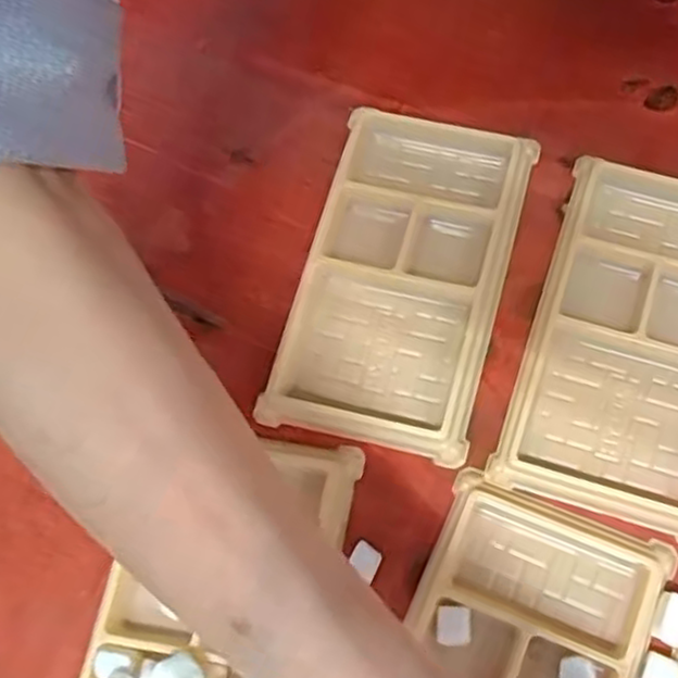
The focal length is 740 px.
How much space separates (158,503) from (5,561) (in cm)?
14.5

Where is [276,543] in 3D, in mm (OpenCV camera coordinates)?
(-12, 44, 166)

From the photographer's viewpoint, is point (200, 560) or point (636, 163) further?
point (636, 163)

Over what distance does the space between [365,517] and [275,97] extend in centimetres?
18.4

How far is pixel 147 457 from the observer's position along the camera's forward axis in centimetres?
17.1

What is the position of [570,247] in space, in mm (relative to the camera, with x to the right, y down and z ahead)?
(90, -35, 274)

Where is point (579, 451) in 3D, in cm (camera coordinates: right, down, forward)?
(8.9, 4.1, 26.0)

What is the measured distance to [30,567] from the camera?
0.28 metres

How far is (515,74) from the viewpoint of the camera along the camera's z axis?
1.046 ft

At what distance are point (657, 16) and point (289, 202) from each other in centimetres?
18.3

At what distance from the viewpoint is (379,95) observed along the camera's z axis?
0.32m

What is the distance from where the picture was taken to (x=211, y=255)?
1.034 feet

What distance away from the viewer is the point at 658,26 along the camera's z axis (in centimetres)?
30.9

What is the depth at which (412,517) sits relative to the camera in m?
0.26

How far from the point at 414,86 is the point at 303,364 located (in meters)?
0.13

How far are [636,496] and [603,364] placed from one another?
0.05 m

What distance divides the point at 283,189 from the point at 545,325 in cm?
12.6

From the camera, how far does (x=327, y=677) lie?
156 mm

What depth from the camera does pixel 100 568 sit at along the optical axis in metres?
0.28
